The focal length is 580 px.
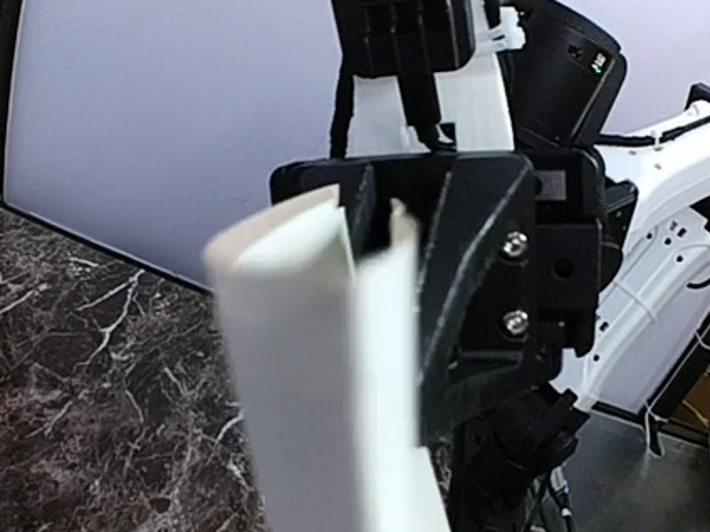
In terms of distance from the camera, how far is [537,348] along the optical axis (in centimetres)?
16.2

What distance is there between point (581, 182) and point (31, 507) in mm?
436

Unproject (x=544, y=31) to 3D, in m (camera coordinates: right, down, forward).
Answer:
(0.074, -0.094, 0.207)

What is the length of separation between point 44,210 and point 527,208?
803mm

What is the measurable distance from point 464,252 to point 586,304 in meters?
0.067

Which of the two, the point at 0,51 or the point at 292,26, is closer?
the point at 292,26

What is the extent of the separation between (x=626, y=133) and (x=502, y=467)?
378mm

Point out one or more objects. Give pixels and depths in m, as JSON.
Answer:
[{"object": "letter", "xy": [321, 437], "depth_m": 0.050}]

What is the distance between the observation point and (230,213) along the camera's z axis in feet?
2.324

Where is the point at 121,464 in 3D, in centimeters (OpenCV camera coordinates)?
(-19.9, 16.4, 44.0)

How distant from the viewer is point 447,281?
0.118 metres

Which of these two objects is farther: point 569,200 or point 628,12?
point 628,12

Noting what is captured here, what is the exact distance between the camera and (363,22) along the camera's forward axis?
0.145 meters

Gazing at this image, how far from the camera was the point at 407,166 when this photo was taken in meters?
0.157

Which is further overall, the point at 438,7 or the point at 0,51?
the point at 0,51

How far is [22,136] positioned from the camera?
0.724 m

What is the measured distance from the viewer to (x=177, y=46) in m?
0.629

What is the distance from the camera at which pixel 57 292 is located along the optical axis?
1.930 ft
